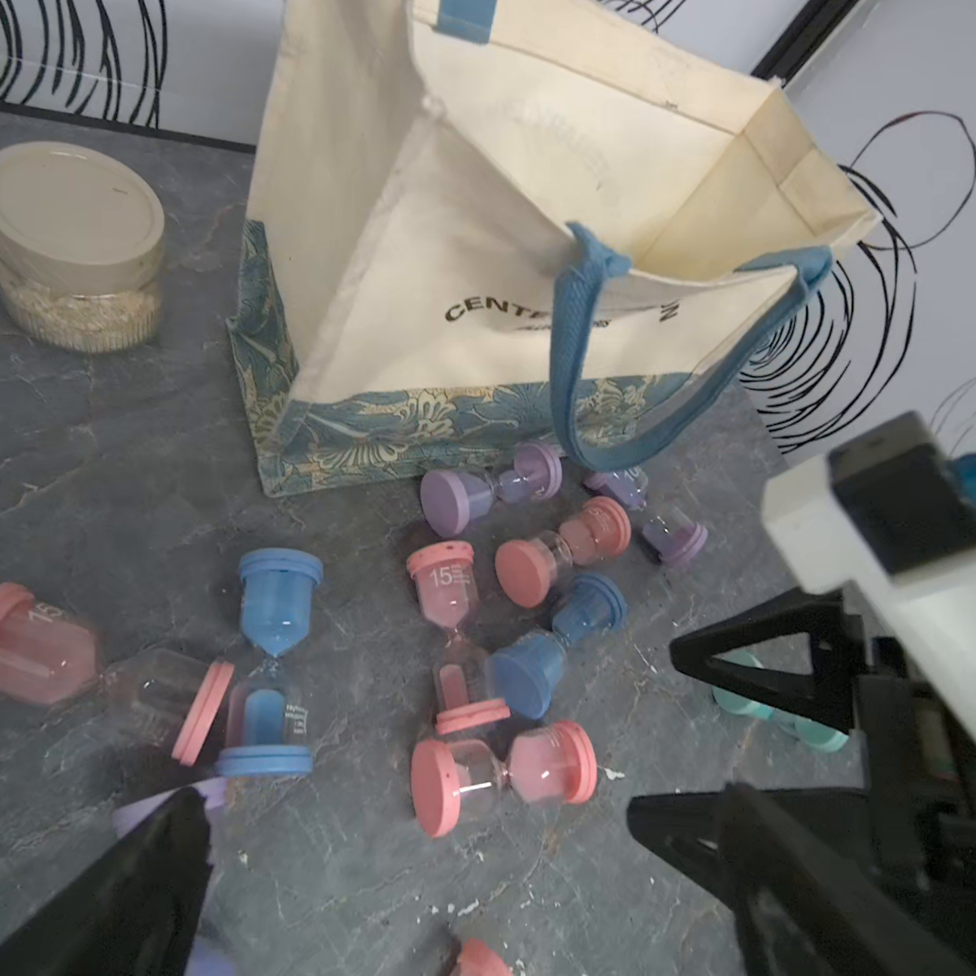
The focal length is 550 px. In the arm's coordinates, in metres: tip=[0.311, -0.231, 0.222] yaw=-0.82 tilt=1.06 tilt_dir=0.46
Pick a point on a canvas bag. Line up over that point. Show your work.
Canvas bag: at (408, 360)
Spot straight below the gripper: (253, 819)
Error right in the picture ≈ 0.022 m
Error up in the picture ≈ 0.186 m
Picture right, in the arm's axes = (cos(yaw), sin(yaw)) = (cos(-0.82), sin(-0.82)) = (0.682, -0.731)
Picture up, in the arm's axes = (-sin(yaw), cos(yaw)) = (0.731, 0.682)
Move = error right · picture right + error up · picture up = 0.022 · (0.682, -0.731) + 0.186 · (0.731, 0.682) = (0.151, 0.111) m
Goal = tip + move = (0.311, -0.231) + (0.151, 0.111) = (0.462, -0.120) m
Distance to move = √(0.151² + 0.111²) = 0.187 m
Lined up to begin with (within 0.02 m)? 0.187 ≥ 0.02, so no
